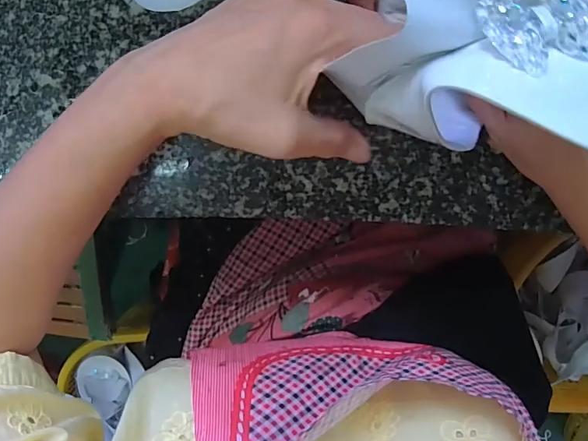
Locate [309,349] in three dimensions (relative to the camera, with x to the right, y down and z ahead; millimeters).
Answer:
(10, 78, 282)

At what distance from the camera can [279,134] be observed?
0.19m

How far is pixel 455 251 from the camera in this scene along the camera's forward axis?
0.42 m

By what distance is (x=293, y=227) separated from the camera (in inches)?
15.70

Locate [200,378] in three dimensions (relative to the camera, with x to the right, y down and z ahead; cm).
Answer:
(-5.0, 8.4, 24.3)

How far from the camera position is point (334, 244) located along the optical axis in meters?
0.41

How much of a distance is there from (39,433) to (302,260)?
26.1cm

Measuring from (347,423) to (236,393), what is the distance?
6.6 cm

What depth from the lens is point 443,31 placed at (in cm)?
14.8

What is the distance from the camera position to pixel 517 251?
2.502ft

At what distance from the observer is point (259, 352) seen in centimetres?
27.3

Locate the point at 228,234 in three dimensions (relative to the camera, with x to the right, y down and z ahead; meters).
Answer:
(-0.058, 0.012, 0.421)

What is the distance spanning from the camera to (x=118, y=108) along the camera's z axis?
0.607 feet

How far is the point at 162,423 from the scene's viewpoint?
0.745 feet

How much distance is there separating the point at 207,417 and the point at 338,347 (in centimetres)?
10.1
